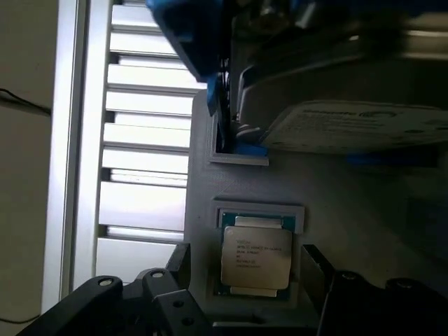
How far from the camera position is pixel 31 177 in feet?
3.36

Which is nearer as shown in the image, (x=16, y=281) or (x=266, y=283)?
(x=266, y=283)

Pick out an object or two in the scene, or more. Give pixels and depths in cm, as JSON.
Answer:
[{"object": "hard drive", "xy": [350, 126], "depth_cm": 7.9}, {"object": "cpu", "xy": [257, 258], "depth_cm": 16.5}, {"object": "grey fixture", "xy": [350, 210], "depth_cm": 17.6}]

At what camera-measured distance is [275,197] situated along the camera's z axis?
0.578 ft

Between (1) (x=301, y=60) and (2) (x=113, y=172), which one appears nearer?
(1) (x=301, y=60)

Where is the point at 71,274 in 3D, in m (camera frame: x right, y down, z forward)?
(-0.106, 0.072, 0.189)

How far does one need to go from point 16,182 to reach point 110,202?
1.10 metres

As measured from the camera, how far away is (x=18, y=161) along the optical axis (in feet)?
3.36

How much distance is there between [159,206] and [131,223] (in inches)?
0.91

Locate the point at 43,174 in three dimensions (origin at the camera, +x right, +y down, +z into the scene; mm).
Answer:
(-675, 10, 1020)

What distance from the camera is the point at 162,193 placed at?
0.19 metres

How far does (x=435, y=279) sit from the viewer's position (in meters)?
0.17

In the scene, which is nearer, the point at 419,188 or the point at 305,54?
the point at 305,54

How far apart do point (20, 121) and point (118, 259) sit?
3.617ft

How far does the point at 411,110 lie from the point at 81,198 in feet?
0.63

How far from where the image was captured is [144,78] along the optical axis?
18.5cm

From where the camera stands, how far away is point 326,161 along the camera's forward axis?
0.576 ft

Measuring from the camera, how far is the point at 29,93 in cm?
101.8
